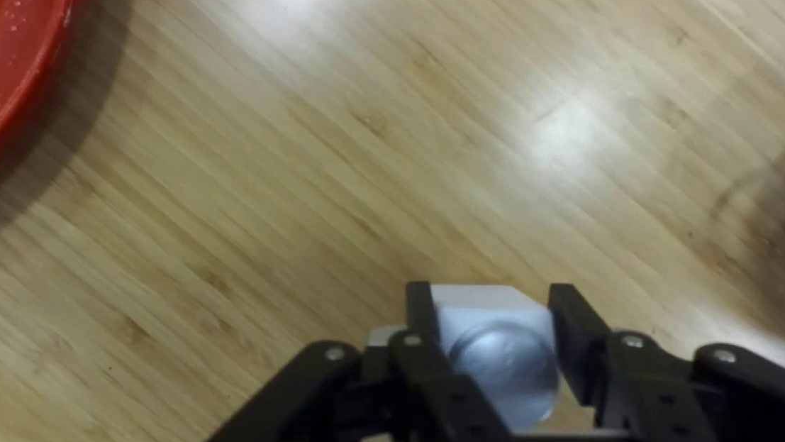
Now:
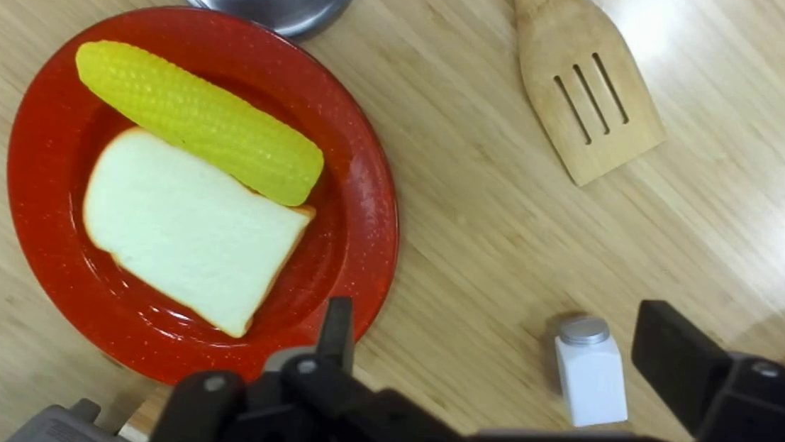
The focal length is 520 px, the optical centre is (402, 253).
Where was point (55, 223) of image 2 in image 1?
out of view
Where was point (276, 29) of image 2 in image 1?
out of view
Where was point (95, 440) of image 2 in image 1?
out of view
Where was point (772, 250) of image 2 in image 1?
out of view
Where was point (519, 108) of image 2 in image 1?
out of view
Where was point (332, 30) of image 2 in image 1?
out of view
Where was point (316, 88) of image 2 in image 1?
out of view
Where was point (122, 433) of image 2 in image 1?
out of view
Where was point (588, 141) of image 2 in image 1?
out of view
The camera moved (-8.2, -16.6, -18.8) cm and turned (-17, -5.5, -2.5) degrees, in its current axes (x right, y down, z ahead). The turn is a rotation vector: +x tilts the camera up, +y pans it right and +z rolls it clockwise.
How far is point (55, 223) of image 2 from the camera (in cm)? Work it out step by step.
In image 1: out of view, so can't triangulate
Estimated depth: about 34.9 cm
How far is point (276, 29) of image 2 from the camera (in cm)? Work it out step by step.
In image 1: out of view, so can't triangulate
Estimated depth: about 30.5 cm
